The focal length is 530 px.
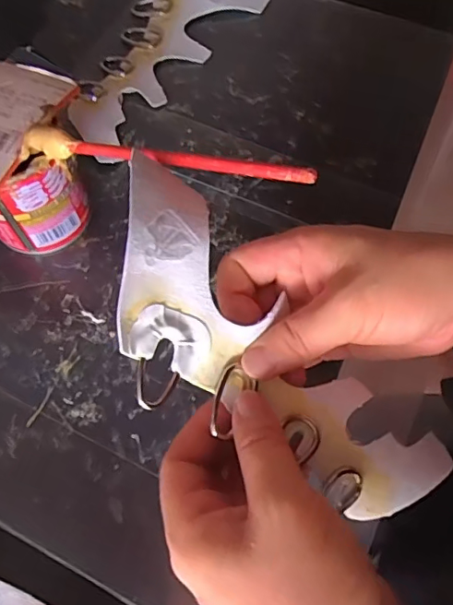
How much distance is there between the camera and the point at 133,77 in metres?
0.388

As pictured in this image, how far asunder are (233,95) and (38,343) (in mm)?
222

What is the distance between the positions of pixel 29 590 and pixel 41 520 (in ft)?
0.102

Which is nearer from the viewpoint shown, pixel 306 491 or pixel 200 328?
pixel 306 491

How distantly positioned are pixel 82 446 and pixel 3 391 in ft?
0.188

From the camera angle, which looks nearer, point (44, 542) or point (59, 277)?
point (44, 542)

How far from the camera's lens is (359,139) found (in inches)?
14.18

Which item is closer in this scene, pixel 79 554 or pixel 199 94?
pixel 79 554

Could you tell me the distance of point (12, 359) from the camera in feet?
0.987

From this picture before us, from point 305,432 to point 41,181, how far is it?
18.7 cm

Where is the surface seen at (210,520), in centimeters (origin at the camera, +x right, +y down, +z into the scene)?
(-0.6, 7.9, 19.0)

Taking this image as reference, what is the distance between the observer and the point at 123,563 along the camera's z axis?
0.805 ft

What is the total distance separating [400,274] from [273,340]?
5.8 centimetres

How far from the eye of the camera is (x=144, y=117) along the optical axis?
0.372 meters

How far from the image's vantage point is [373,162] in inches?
13.91

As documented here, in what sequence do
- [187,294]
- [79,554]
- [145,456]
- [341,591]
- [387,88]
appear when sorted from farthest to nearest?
[387,88] > [145,456] > [79,554] > [187,294] > [341,591]

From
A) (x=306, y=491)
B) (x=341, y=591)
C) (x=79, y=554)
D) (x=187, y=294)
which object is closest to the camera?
(x=341, y=591)

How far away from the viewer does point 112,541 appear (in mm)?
251

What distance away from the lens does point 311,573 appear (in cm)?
16.1

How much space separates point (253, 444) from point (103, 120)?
0.266 meters

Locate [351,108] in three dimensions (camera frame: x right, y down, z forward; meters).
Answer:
(0.089, -0.138, 0.373)

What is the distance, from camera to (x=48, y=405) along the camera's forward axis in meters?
0.288

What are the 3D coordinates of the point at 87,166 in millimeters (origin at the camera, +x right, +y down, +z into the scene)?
(-92, -90, 346)
